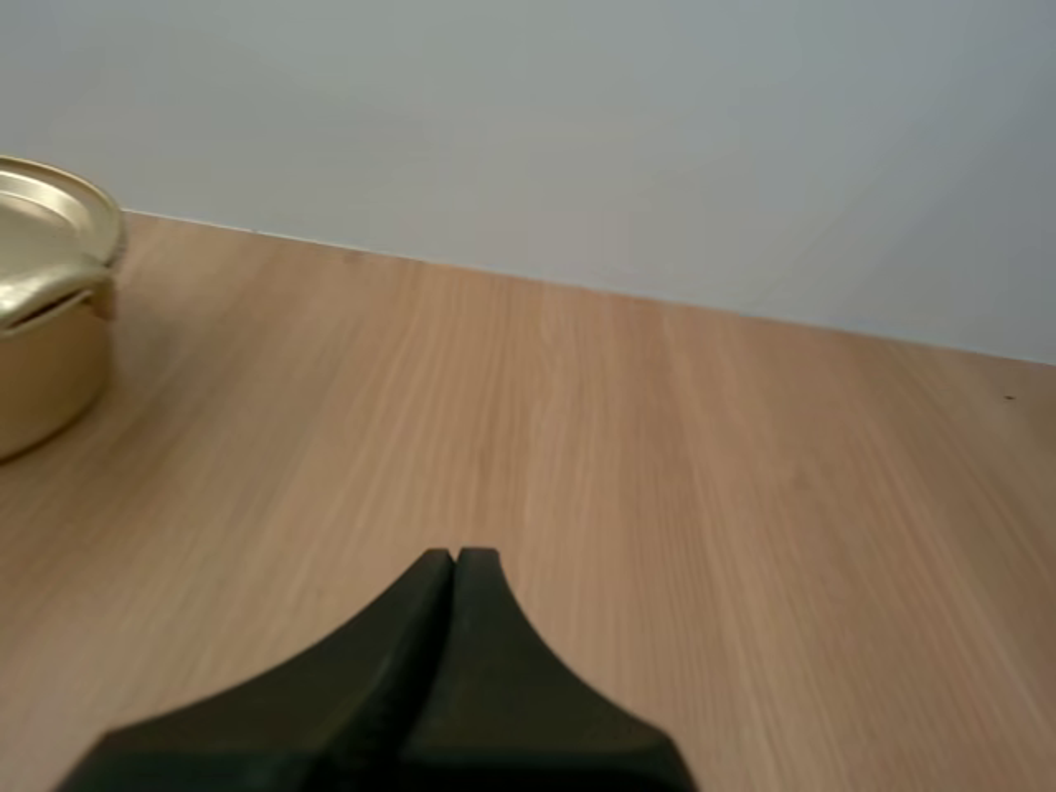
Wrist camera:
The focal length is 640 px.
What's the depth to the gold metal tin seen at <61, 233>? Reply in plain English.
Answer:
The gold metal tin seen at <61, 233> has a depth from the camera of 272mm.
